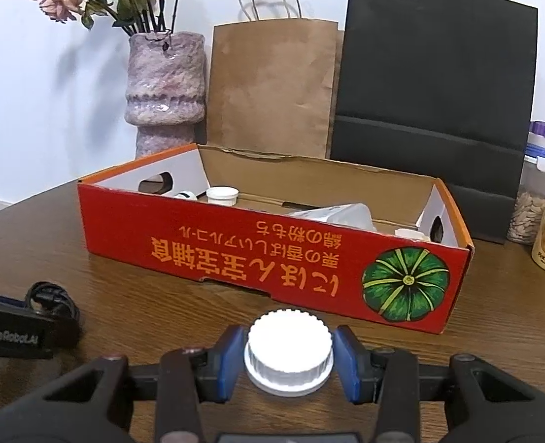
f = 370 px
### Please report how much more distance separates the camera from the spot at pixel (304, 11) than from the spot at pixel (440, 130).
0.107m

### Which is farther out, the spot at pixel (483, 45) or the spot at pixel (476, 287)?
the spot at pixel (483, 45)

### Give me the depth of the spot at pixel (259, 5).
0.543m

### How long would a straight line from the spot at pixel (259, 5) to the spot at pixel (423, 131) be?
0.350m

